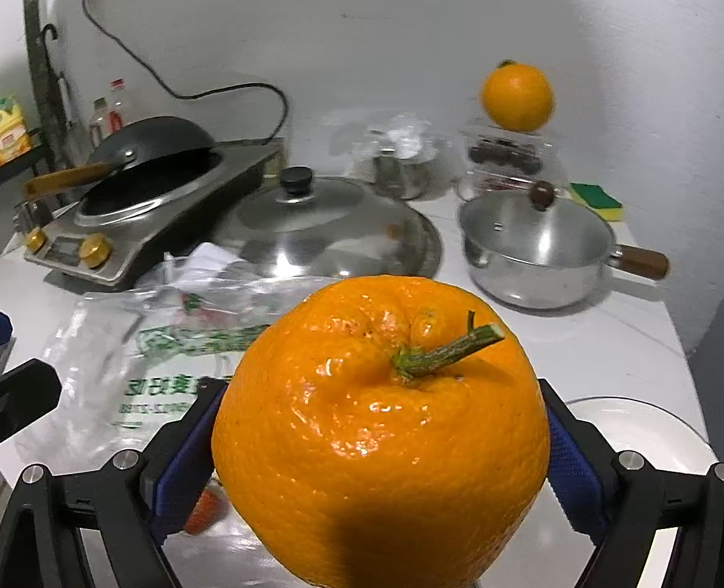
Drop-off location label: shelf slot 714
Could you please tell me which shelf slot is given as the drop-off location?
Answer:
The drop-off location is shelf slot 714.
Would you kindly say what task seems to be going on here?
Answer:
Picking up or moving an orange fruit
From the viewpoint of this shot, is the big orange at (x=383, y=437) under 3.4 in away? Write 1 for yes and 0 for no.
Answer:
1
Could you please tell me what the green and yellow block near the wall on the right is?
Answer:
A kitchen sponge
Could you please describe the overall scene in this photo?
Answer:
A gripper is holding an orange citrus fruit with a short green stem above a white kitchen counter. Behind it are a cooktop with a dark pan, a large domed metal lid, a lidded saucepan and a second orange fruit resting on a clear container. A crumpled plastic bag with green printing and a white plate are also on the counter.
